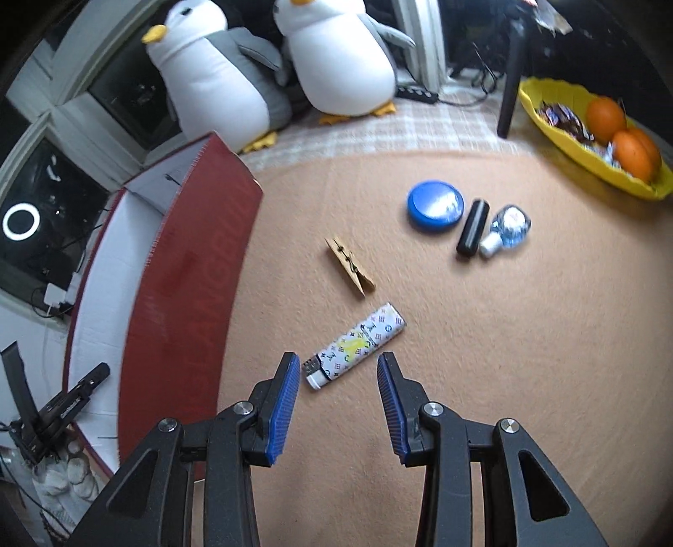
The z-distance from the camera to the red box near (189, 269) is 7.1 inches.
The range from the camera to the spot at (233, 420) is 2.7 inches.
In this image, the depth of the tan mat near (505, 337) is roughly 6.3 inches.
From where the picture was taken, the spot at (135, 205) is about 10.4 inches away.
